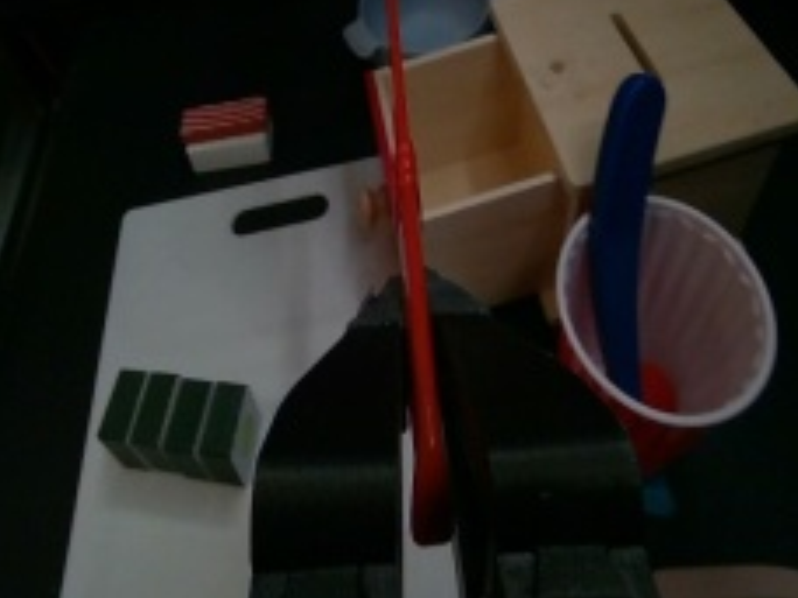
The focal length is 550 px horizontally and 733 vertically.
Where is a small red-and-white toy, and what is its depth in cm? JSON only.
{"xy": [225, 127], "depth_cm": 47.6}
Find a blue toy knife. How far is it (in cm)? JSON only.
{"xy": [624, 194], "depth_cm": 27.3}
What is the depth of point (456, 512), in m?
0.10
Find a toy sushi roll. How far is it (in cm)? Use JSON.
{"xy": [176, 421], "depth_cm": 33.4}
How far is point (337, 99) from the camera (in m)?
0.53
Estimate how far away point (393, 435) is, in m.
0.08
